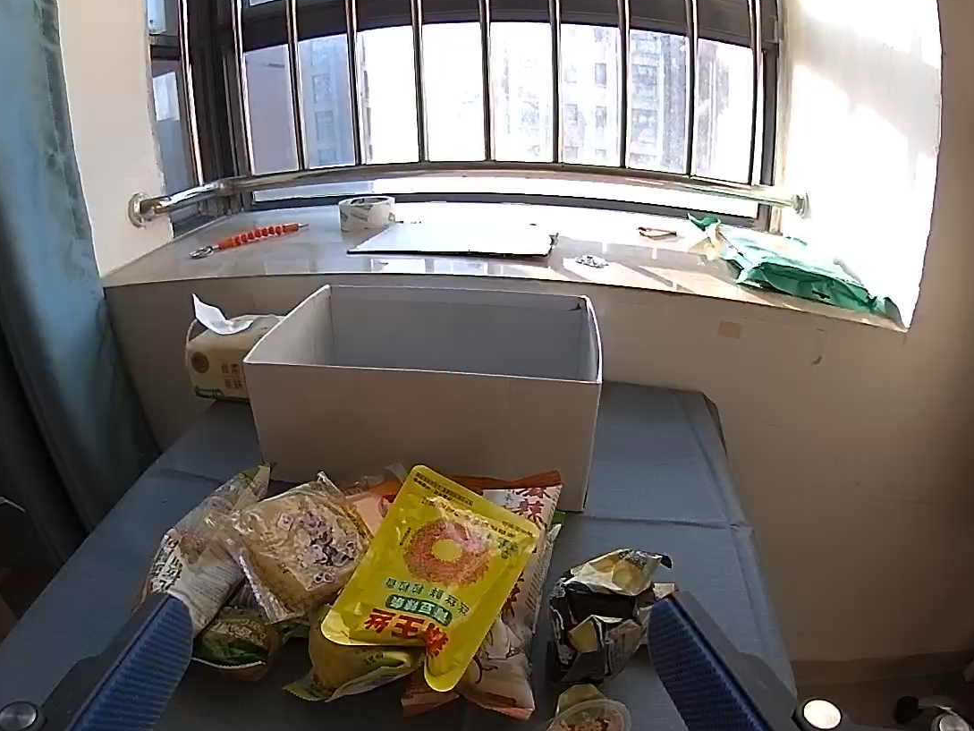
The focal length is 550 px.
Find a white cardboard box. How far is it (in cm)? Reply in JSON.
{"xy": [372, 377], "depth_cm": 40.7}
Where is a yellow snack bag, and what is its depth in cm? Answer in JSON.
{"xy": [432, 582], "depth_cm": 28.5}
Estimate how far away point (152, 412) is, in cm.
84.6
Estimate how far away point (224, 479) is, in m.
0.50
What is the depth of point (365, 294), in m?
0.58
